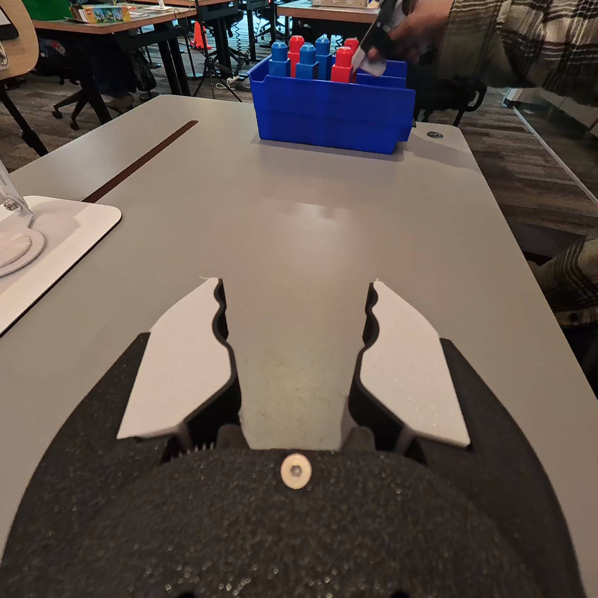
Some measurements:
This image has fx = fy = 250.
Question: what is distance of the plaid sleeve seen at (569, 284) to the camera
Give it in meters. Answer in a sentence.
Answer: That's 0.321m.

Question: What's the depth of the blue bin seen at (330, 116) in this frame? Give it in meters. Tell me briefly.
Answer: Roughly 0.450m from the viewpoint.

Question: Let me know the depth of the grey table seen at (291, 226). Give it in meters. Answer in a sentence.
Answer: I'd say 0.337m.

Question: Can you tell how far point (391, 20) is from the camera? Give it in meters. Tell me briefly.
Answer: 0.402m from the camera.

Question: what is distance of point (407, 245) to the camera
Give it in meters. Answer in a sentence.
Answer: It's 0.320m away.

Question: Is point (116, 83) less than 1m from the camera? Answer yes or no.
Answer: No

